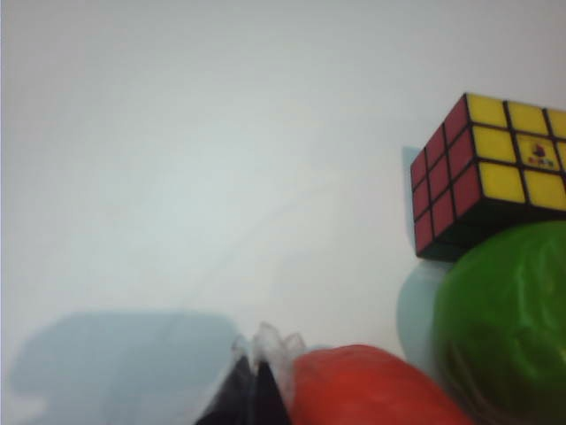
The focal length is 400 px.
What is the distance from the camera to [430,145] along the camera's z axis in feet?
0.668

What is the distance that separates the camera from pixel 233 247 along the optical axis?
187mm

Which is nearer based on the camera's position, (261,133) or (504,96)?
(261,133)

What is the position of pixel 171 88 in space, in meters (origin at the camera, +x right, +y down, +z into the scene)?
(-0.067, -0.070, 0.226)

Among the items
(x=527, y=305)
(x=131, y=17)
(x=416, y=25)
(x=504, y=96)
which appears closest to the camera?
(x=527, y=305)

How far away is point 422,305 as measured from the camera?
18.8cm

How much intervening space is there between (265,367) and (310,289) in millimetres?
94

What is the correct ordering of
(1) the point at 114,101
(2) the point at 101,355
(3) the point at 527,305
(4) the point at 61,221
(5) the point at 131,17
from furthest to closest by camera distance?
1. (5) the point at 131,17
2. (1) the point at 114,101
3. (4) the point at 61,221
4. (2) the point at 101,355
5. (3) the point at 527,305

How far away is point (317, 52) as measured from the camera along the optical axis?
10.25 inches

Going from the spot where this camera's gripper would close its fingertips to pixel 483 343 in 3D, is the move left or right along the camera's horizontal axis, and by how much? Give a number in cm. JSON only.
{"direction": "right", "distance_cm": 7.1}

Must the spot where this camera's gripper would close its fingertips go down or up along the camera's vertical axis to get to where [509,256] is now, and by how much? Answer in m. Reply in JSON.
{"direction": "up", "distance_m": 0.024}

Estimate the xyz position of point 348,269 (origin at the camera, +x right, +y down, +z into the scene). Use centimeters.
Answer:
(2.7, 2.7, 19.1)

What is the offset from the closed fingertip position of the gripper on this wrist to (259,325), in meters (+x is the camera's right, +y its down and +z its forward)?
(-0.004, 0.010, 0.077)

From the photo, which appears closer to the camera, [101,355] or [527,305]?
[527,305]

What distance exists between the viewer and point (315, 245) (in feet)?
0.636

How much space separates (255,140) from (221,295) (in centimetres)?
8.8

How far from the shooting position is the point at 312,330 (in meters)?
0.174

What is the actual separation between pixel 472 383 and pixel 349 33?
0.228 m

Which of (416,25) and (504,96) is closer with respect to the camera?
(504,96)

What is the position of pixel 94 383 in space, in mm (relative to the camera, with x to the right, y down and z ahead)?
(-74, 64, 151)

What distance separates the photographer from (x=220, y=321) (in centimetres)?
17.0

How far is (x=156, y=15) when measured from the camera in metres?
0.252

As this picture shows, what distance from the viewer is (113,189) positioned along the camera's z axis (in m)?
0.191

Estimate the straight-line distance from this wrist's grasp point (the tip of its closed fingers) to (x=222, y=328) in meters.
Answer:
0.077

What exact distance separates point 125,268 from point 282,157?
9.6cm

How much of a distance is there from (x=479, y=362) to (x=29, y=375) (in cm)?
15.9

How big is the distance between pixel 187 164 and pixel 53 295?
0.083 metres
